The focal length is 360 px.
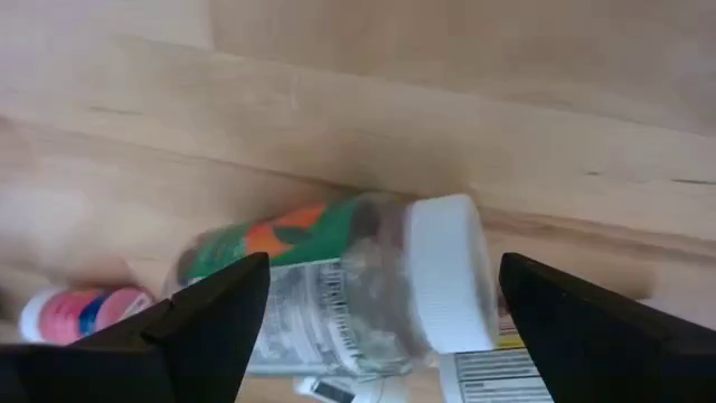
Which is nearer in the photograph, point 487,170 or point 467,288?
point 467,288

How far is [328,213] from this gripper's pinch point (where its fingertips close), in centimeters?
2.8

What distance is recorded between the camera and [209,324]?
7.1cm

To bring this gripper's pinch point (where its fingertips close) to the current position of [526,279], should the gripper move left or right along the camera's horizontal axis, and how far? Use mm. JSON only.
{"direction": "right", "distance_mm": 33}

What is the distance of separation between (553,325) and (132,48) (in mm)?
157

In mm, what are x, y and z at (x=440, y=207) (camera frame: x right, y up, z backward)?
(25, -1, -109)

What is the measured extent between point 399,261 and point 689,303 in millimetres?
141

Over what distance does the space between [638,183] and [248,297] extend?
5.14 inches

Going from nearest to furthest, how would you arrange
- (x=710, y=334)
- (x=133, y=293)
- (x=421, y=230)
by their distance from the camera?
(x=710, y=334) → (x=421, y=230) → (x=133, y=293)

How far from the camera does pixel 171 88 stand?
13.6 cm

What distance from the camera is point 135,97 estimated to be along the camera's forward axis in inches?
5.60

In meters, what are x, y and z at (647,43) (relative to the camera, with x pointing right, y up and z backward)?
(0.078, 0.043, -0.096)

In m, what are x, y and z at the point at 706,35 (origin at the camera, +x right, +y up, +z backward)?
(0.090, 0.043, -0.092)

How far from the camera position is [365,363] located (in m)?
0.11

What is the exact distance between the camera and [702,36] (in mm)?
92

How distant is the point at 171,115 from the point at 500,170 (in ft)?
0.42

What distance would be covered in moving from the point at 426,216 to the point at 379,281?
0.02 meters

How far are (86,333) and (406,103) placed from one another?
0.23 metres

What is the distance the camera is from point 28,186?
7.76 inches

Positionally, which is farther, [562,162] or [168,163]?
[168,163]

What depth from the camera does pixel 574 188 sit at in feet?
0.42

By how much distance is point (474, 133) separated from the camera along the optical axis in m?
0.12

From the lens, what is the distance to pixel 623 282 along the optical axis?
153 mm

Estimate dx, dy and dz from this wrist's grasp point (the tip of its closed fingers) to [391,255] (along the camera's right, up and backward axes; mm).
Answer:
(0, 3, 5)

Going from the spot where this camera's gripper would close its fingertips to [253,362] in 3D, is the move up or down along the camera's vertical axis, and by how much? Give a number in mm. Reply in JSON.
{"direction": "down", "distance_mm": 34}

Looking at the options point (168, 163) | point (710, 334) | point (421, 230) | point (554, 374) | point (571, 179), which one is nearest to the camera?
point (710, 334)
